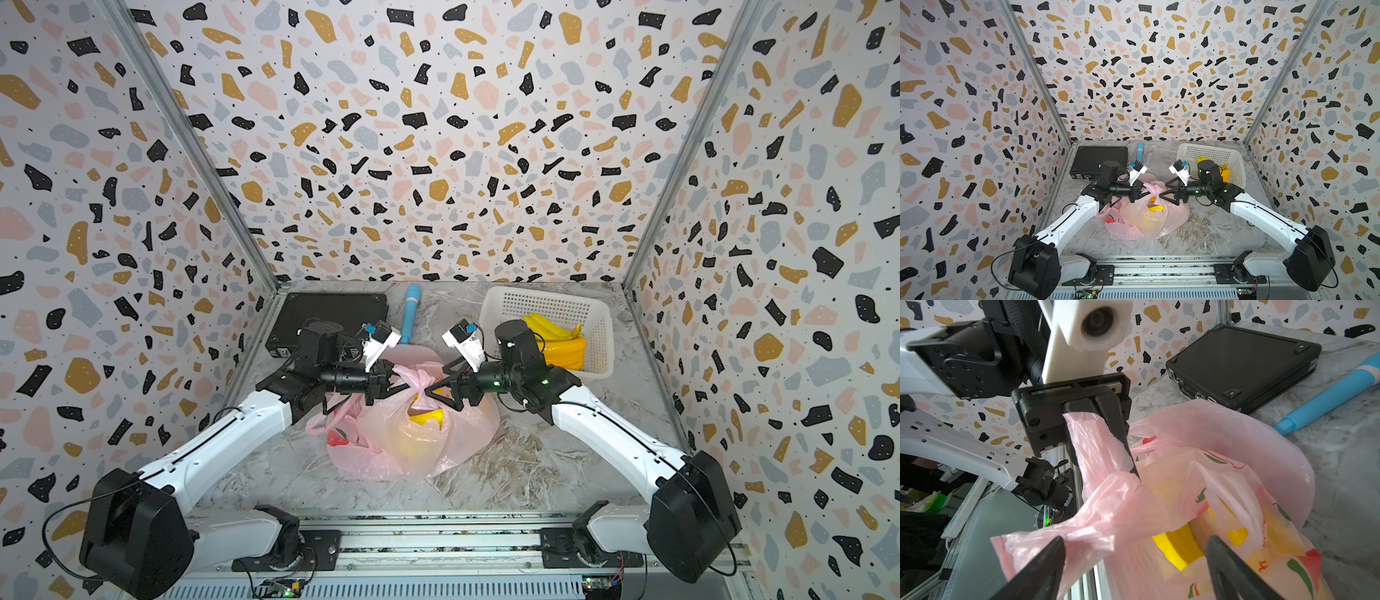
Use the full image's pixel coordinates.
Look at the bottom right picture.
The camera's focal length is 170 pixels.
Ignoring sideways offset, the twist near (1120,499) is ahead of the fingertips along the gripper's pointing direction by 0.3 inches.
